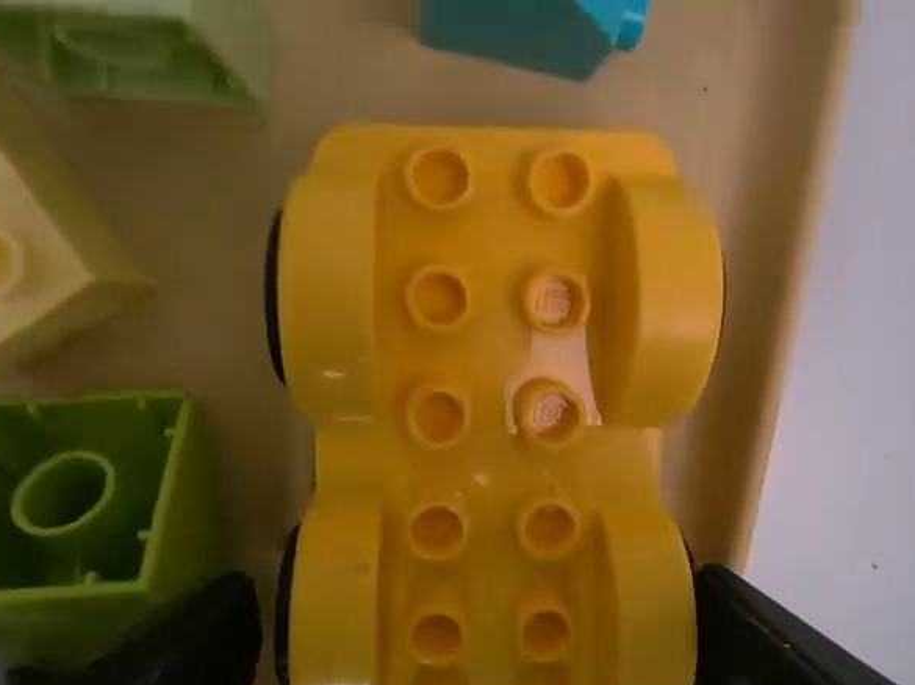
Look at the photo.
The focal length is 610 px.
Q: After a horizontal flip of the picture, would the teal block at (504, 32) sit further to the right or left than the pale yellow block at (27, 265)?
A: left
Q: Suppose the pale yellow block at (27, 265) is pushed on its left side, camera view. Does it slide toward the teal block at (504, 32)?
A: yes
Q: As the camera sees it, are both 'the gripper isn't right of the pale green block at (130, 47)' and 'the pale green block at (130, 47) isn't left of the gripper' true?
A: no
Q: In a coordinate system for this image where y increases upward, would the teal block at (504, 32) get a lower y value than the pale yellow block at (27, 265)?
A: no
